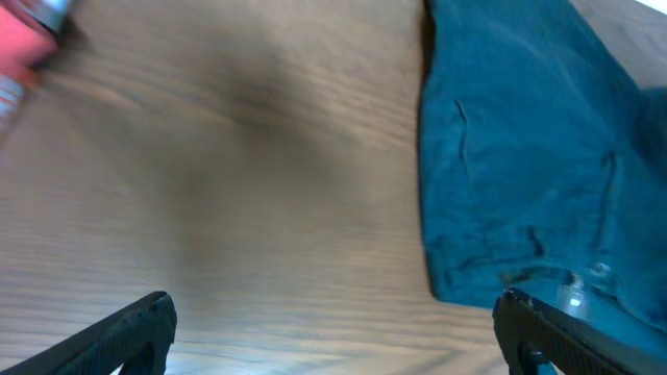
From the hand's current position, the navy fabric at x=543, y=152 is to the right.
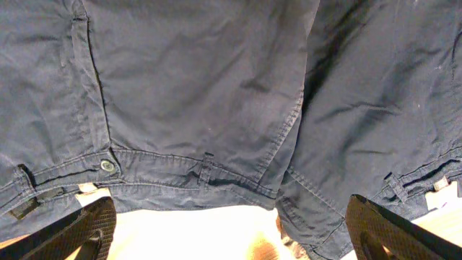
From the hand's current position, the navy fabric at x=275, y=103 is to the right.
